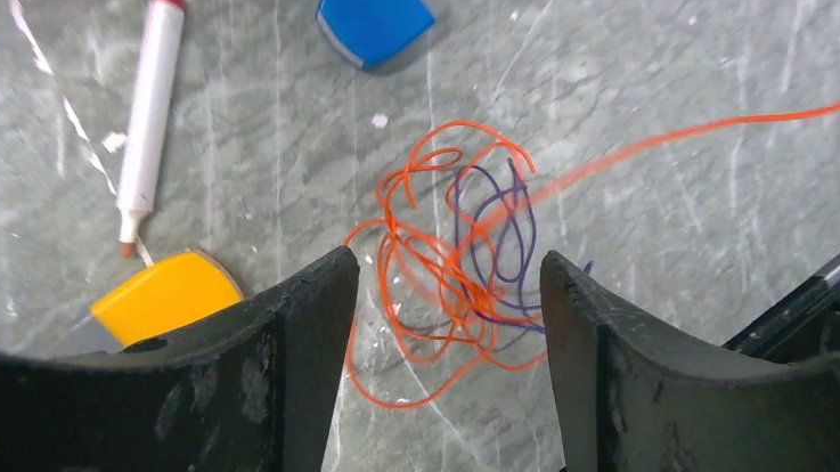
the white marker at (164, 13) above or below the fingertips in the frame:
Above.
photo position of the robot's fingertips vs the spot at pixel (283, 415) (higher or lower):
Higher.
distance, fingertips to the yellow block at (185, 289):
11.7 centimetres.
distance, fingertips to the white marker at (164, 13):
16.0 centimetres.
